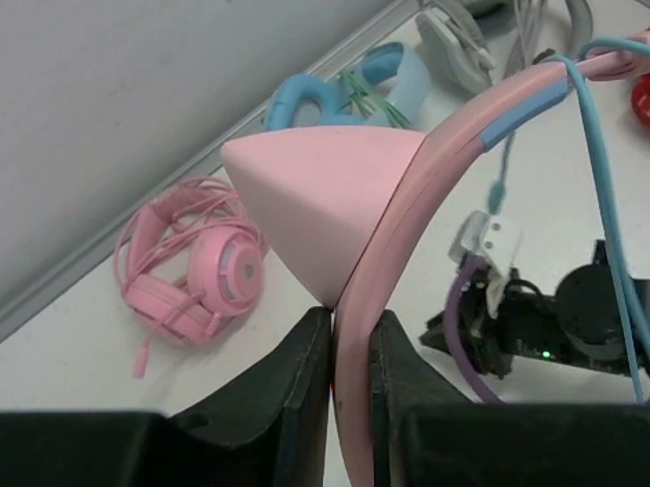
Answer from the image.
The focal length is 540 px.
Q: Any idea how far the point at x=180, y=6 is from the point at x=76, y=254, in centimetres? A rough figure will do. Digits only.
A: 36
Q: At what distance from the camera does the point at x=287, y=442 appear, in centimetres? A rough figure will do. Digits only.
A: 8
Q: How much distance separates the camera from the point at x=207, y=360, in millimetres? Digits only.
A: 636
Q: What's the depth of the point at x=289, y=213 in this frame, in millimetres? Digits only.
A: 127
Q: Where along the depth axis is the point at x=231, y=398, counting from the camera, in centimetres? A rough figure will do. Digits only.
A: 9
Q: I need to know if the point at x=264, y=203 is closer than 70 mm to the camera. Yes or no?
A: No
